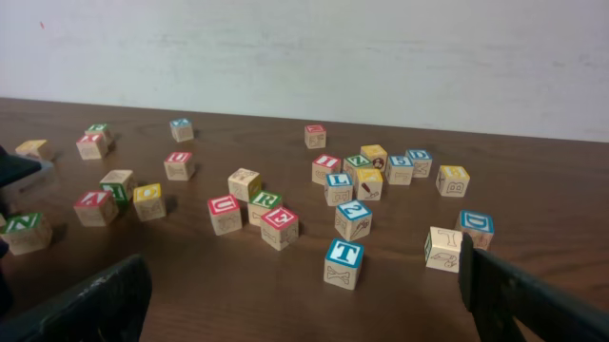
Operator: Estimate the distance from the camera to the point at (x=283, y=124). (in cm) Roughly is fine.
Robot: About 61 cm
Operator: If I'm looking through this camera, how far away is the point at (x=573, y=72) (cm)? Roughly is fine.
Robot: About 50 cm
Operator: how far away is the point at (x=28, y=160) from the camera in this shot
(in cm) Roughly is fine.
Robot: About 23 cm
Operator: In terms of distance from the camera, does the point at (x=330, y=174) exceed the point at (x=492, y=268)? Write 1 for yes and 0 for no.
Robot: 1
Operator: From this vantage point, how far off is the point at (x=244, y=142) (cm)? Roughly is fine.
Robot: About 54 cm
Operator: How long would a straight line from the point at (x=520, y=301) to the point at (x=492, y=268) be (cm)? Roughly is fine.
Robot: About 1 cm
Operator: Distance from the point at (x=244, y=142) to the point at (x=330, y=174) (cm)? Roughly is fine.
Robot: About 21 cm
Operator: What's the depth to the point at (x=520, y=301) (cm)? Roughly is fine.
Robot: About 7 cm
